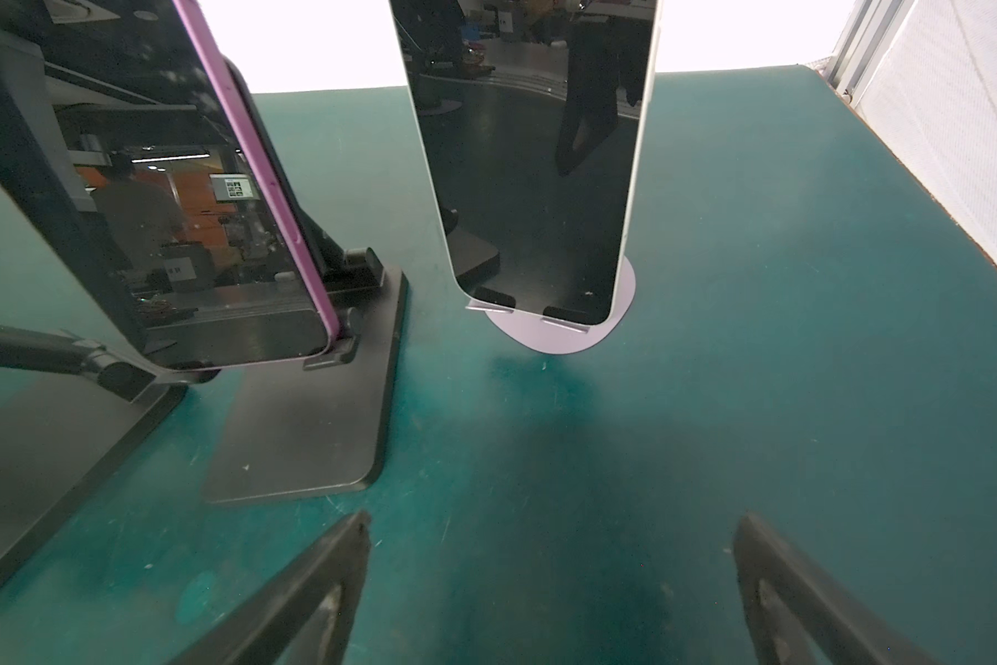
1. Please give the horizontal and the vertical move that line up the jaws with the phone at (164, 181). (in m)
0.111 m to the left; 0.073 m up
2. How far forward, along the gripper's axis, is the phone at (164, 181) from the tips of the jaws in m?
0.053 m
